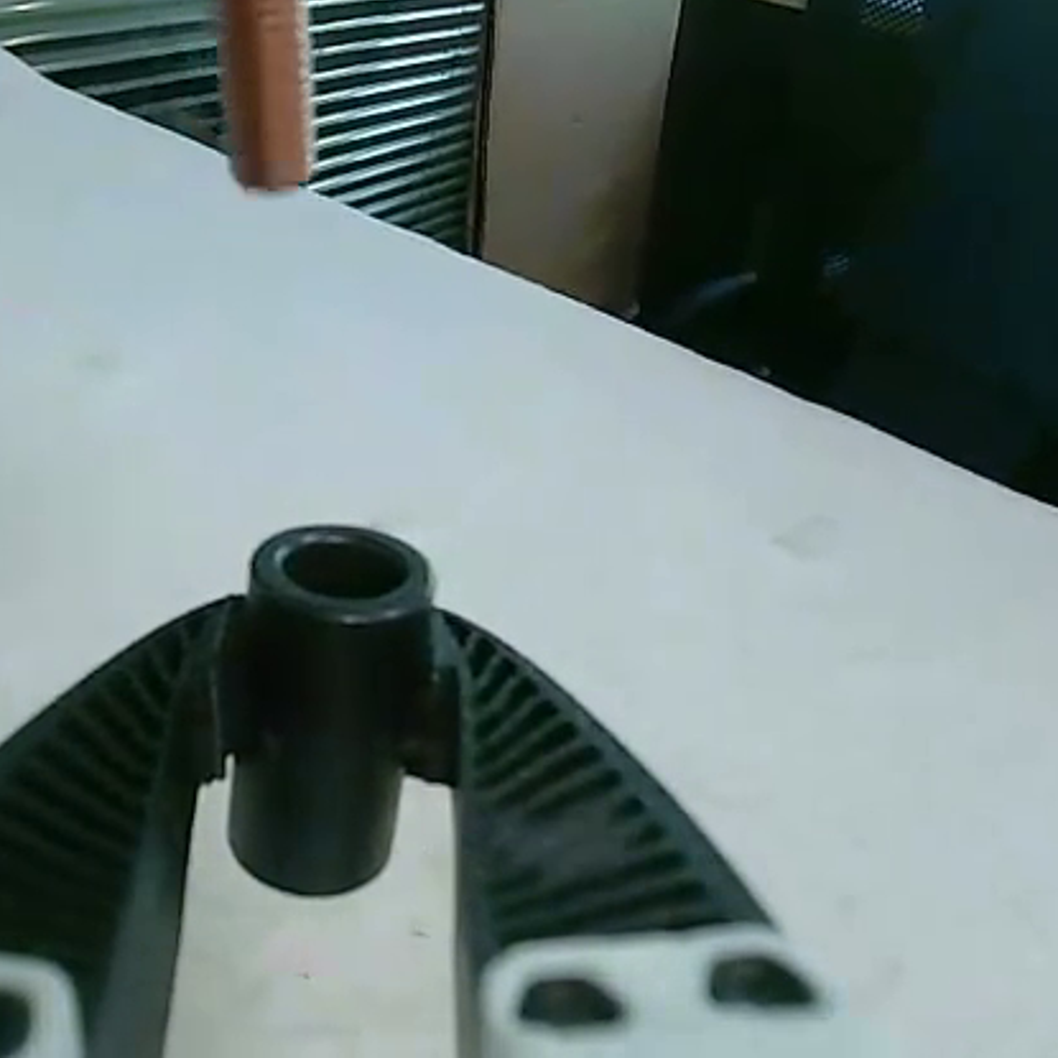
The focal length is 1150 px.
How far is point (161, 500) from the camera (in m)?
0.341
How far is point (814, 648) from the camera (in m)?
0.336
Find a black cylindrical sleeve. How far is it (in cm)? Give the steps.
Pixel: (335, 715)
Edge pixels: (278, 887), (354, 527)
Span in the image = √((354 − 278)² + (887 − 527)²) = 368 px
True span ≈ 4.2 cm
Distance = focal length × true span ÷ span in the image = 1150 × 4.2 ÷ 368 = 13.1 cm
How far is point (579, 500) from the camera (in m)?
0.380
